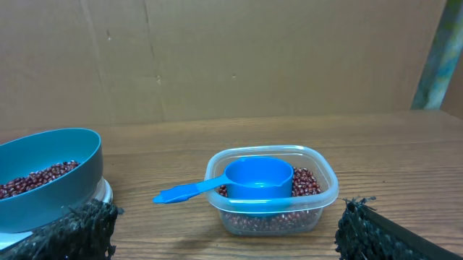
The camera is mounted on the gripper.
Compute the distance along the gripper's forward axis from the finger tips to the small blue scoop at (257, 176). Approx. 208 mm
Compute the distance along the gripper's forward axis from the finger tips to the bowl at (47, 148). Approx. 247 mm
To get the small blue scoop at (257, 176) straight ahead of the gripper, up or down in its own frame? Down
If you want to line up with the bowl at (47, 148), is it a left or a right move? Left
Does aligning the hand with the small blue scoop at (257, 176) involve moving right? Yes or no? Yes
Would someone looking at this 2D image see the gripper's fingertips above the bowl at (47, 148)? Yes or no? No
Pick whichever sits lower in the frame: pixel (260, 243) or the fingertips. Pixel (260, 243)
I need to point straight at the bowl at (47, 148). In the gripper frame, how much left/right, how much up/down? Left: 290 mm, down: 110 mm
